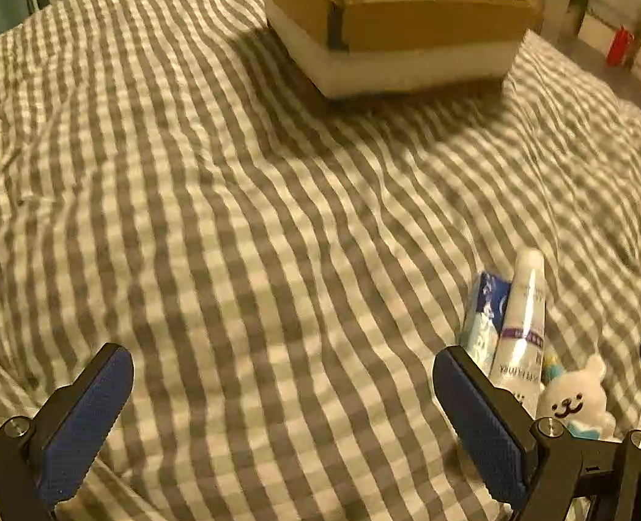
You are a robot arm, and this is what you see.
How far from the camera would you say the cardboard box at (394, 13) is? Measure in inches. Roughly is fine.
9 in.
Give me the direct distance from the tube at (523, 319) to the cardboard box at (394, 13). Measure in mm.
215 mm.
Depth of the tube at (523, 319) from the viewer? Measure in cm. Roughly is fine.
18 cm.
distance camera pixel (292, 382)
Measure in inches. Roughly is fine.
7 in.
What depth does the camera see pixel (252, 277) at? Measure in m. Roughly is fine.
0.20 m.
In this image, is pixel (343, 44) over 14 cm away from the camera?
Yes.
